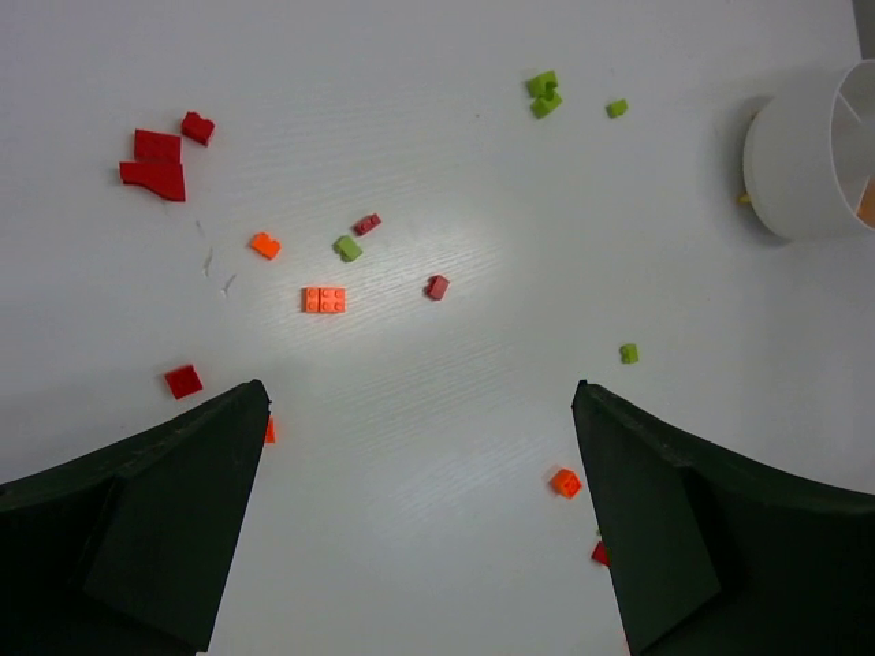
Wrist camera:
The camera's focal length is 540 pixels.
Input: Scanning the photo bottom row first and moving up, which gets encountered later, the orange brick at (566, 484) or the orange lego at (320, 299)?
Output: The orange lego.
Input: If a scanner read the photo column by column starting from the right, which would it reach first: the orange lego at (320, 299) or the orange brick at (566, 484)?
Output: The orange brick.
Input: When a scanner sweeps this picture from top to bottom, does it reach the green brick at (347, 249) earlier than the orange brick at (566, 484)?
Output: Yes.
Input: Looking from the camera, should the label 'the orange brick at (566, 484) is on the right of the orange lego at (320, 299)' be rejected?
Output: No.
